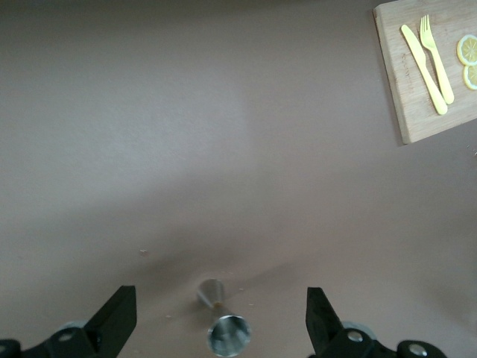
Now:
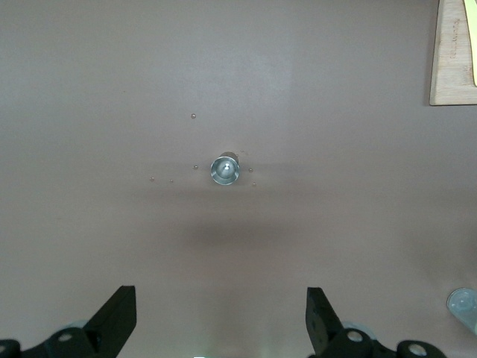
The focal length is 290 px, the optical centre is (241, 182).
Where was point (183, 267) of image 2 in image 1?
out of view
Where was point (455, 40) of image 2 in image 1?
[408, 75]
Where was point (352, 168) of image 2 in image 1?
[352, 239]
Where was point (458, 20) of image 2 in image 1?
[404, 54]
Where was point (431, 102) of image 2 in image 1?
[406, 141]
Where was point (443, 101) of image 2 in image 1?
[417, 138]
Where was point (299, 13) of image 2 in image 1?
[242, 82]
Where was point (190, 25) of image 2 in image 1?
[102, 131]
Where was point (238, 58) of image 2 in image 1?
[182, 156]
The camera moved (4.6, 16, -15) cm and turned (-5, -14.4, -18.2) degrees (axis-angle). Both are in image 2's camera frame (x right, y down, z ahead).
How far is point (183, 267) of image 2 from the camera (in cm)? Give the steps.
In image 1: out of view, so can't triangulate
Estimated depth ≈ 63.9 cm
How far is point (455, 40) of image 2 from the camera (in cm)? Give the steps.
In image 1: (408, 75)
Lens distortion: small
With the camera's turn undone = (408, 75) rotated by (5, 14.4, 18.2) degrees = (572, 104)
Shift in x = 572 - 455 = 117 px
Pixels from centre = 572 - 241 = 331 px
Depth = (focal length · move right - pixels from centre · move ahead) / shift = (290 · 4.6 - 331 · (-15)) / 117 = (1334 - (-4965)) / 117 = 6299 / 117 = 53.8 cm
